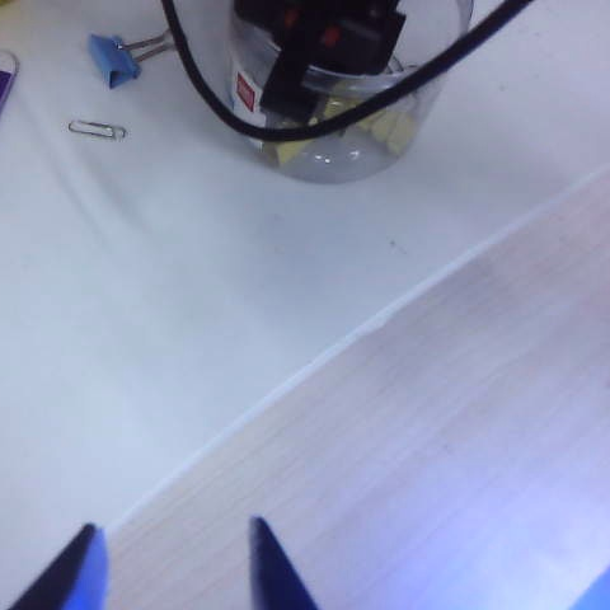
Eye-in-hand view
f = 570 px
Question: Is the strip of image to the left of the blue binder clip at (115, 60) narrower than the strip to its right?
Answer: yes

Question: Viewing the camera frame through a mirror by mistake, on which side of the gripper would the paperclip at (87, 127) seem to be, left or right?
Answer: right

